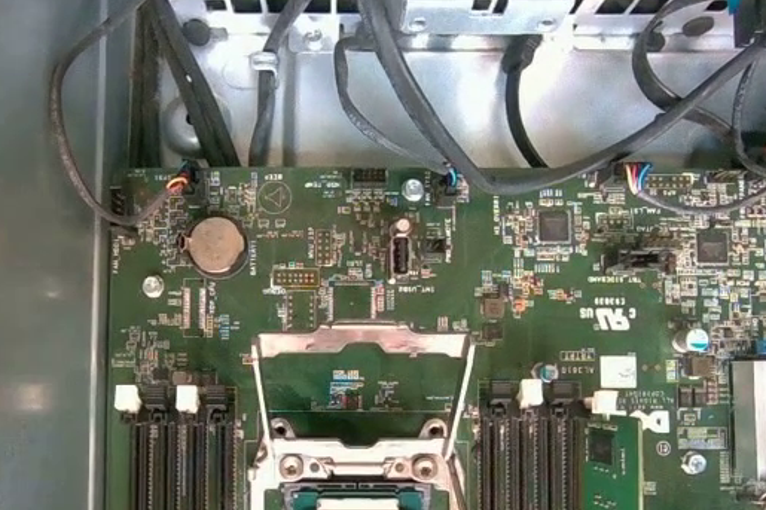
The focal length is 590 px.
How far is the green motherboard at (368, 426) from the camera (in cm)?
20.5
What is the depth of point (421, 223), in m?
0.22
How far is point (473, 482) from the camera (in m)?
0.21
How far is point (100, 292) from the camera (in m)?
0.21
